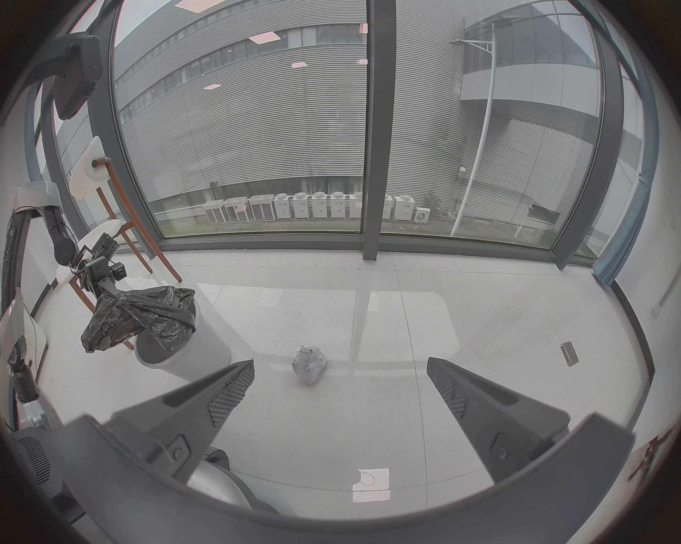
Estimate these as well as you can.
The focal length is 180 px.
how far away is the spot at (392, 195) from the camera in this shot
Its depth is about 80.9 centimeters.

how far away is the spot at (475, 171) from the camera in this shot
Its depth is about 67.6 centimeters.

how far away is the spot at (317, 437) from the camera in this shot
Its depth is about 38.1 centimeters.

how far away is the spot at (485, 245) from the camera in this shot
Its depth is about 88.9 centimeters.

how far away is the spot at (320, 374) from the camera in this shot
Its depth is about 51.1 centimeters.

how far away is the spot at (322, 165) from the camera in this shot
Its depth is about 73.8 centimeters.

